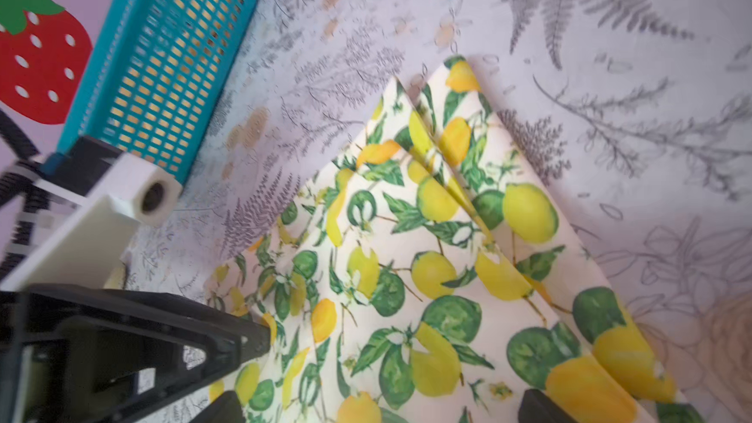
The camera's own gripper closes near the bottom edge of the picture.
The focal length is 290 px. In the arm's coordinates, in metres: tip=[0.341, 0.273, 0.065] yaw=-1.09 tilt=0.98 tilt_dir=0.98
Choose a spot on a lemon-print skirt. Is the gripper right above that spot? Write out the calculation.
Lemon-print skirt: pixel (422, 281)
Going straight down, the gripper lands at: (417, 399)
Error right in the image: about 0.004 m
Error up in the image: about 0.045 m
Image right, in the arm's axes = (cos(yaw), sin(yaw)) = (cos(-1.09), sin(-1.09)) = (0.462, -0.887)
Image up, in the arm's axes = (-sin(yaw), cos(yaw)) = (0.887, 0.462)
Move = error right * image right + error up * image up = 0.004 * (0.462, -0.887) + 0.045 * (0.887, 0.462) = (0.042, 0.017) m
Target = tip + move = (0.341, 0.273) + (0.042, 0.017) = (0.383, 0.290) m
Distance to move = sqrt(0.042^2 + 0.017^2) = 0.045 m
Lined up (within 0.02 m)? 0.045 >= 0.02, so no
